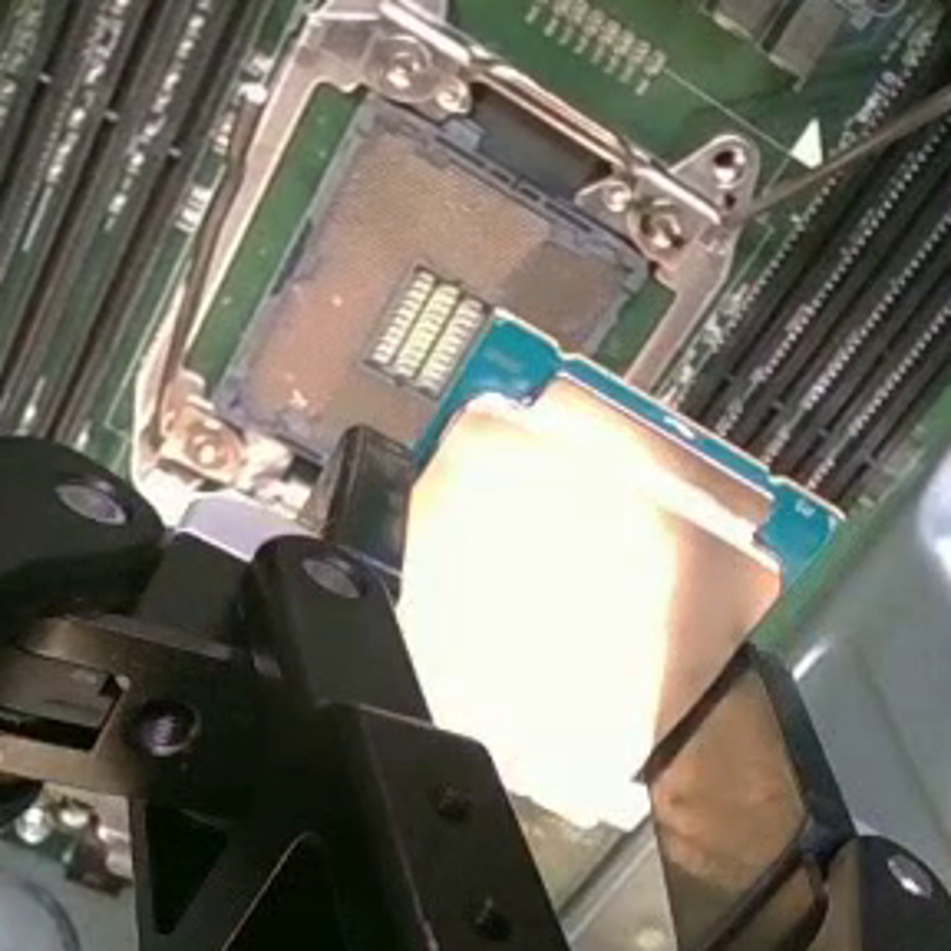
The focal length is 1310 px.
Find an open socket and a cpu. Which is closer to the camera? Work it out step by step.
Open socket: at (417, 285), depth ≈ 21.0 cm
Cpu: at (569, 605), depth ≈ 14.4 cm
Compare the depths: 14.4 < 21.0
Answer: cpu
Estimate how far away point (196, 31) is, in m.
0.189
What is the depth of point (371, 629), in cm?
10.8
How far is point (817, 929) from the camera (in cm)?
11.8
